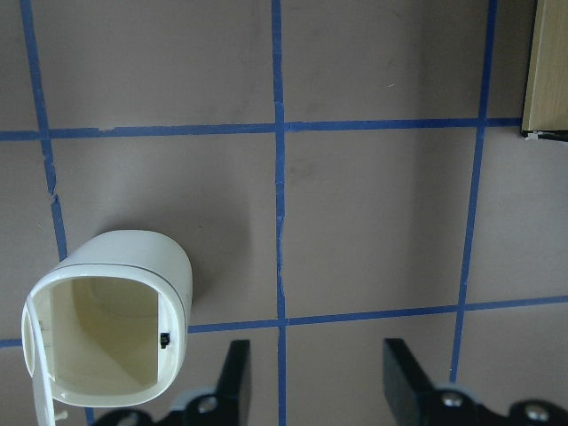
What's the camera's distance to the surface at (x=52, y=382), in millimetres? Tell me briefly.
354 millimetres.
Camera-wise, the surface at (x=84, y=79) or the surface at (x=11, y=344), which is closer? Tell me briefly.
The surface at (x=84, y=79) is the nearer one.
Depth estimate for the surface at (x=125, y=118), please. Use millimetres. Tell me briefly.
Maybe 427 millimetres.
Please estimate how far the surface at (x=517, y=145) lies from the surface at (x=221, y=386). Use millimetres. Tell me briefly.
Somewhere around 488 millimetres.
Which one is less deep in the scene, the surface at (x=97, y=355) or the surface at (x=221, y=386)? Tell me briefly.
Looks like the surface at (x=221, y=386).
